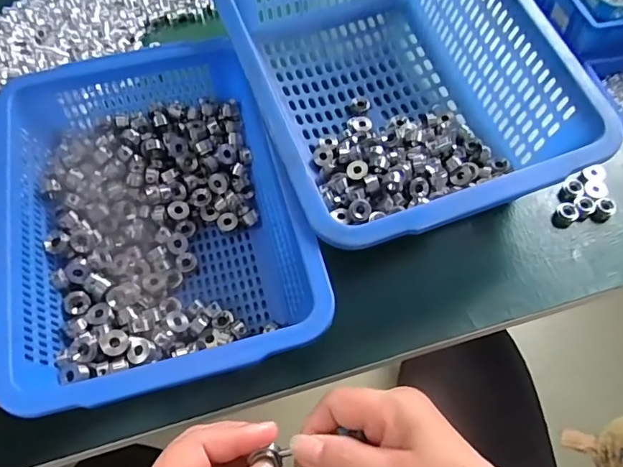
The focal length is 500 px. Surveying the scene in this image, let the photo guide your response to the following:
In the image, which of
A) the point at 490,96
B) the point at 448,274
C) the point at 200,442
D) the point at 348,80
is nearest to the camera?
the point at 200,442

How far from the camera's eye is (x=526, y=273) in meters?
0.458

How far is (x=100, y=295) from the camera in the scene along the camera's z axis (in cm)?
40.6

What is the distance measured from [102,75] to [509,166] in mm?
402

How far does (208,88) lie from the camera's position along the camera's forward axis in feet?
1.629

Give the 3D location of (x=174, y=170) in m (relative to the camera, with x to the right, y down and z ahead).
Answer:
(-0.129, -0.058, 0.481)

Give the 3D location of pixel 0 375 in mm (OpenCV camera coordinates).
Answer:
(-201, 93, 320)

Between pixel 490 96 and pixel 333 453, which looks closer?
pixel 333 453

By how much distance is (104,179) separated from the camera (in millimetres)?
458

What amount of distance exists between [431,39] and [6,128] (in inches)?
17.37

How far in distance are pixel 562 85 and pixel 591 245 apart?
5.85 inches

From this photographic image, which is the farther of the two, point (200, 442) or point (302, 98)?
point (302, 98)

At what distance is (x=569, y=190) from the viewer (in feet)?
1.637

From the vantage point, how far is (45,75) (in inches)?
18.17

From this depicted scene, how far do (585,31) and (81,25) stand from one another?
4.471ft

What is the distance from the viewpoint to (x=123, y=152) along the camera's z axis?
18.51 inches

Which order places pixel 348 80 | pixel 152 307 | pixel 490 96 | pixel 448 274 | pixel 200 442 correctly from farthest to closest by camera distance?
pixel 348 80 → pixel 490 96 → pixel 448 274 → pixel 152 307 → pixel 200 442

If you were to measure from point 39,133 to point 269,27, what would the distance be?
26.6 cm

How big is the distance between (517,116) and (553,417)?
1143 millimetres

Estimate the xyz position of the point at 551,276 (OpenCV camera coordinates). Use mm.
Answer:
(219, 41, 454)

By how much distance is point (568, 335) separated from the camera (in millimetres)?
1358

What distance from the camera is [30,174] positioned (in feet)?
1.422

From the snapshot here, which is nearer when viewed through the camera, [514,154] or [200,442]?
[200,442]
